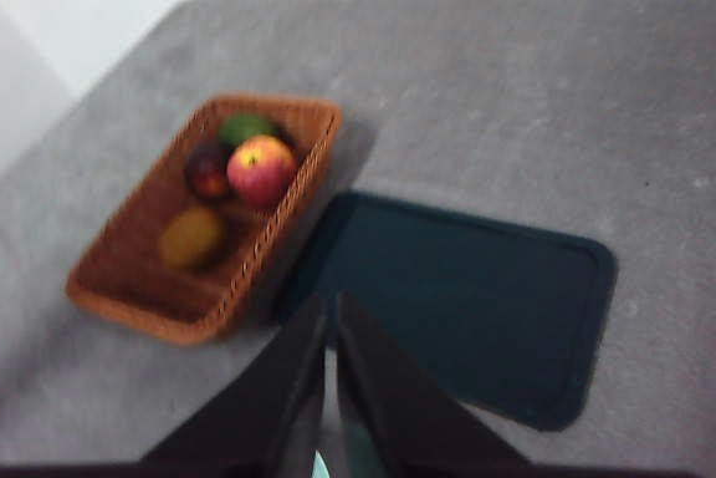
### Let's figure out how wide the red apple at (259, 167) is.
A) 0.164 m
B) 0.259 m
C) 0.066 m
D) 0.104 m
C) 0.066 m

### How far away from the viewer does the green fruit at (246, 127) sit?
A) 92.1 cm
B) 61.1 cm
B) 61.1 cm

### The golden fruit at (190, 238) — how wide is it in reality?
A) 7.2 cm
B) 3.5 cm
A) 7.2 cm

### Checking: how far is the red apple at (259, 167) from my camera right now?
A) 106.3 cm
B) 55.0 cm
B) 55.0 cm

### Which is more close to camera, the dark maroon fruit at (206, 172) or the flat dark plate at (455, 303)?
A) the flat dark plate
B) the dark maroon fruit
A) the flat dark plate

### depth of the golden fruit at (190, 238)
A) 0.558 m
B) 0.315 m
A) 0.558 m

